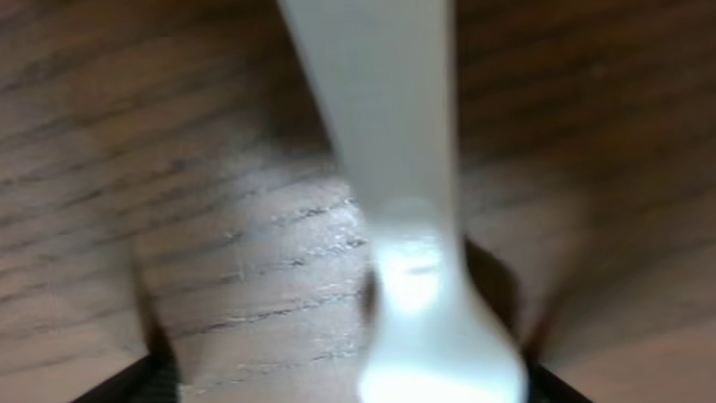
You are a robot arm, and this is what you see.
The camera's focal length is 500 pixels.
Question: farther from camera: the surface at (99, 343) than the surface at (239, 167)?
Answer: Yes.

Question: Say whether the surface at (244, 392) is located less than 140 millimeters from the camera that shot this.
Answer: Yes.

Question: how far apart the surface at (477, 360) and the surface at (610, 294)
Answer: Just about 24 millimeters.

